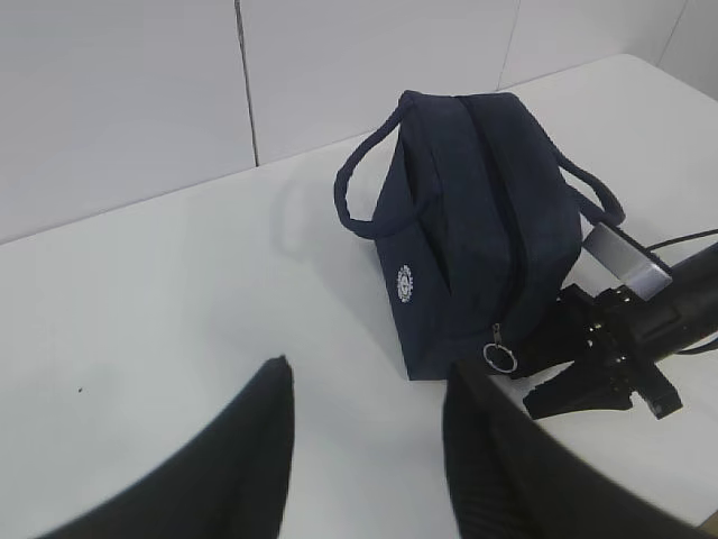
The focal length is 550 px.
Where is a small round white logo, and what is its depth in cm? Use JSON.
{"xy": [405, 281], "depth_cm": 48.7}
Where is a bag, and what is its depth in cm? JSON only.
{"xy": [475, 225], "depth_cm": 38.9}
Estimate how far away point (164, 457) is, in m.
0.448
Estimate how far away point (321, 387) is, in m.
0.497
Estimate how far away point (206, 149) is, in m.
0.652
